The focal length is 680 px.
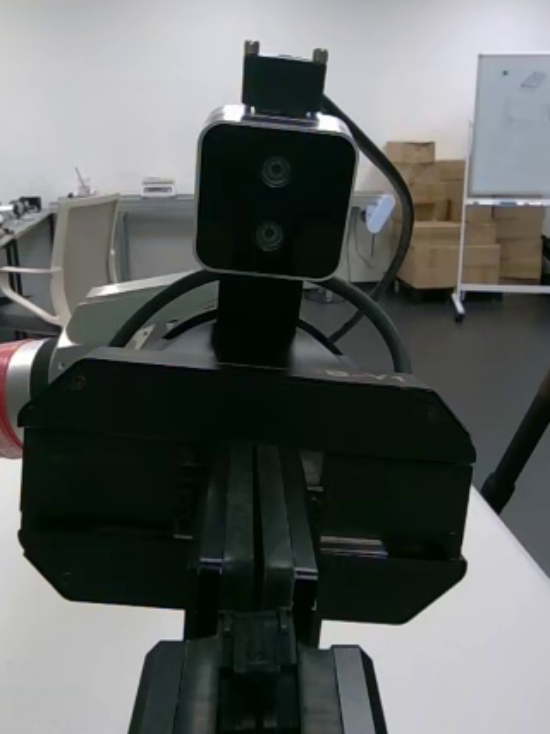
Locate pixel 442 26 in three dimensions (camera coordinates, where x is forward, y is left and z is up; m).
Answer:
(4.843, -1.231, 2.503)

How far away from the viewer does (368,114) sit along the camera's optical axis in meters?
4.944

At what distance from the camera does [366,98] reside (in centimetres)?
491.1

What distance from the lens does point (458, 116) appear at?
5.026m

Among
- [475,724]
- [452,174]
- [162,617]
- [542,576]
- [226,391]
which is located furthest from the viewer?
[452,174]

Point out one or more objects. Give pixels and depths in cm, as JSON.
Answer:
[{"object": "black plug", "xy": [260, 722], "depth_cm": 9.2}]

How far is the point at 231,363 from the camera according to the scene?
0.181 m

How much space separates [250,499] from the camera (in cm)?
15.0

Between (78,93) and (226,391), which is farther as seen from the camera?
(78,93)

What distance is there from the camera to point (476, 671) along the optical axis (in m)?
0.612

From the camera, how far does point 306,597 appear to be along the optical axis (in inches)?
4.95

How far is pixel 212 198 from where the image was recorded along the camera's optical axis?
17.8cm

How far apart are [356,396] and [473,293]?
522.0 cm

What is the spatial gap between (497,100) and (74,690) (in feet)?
14.568

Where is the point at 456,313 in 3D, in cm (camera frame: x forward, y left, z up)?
(485.0, -129.8, 38.6)

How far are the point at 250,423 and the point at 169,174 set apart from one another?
16.281 feet

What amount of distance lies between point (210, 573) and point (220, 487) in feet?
0.101

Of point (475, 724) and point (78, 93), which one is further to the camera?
point (78, 93)
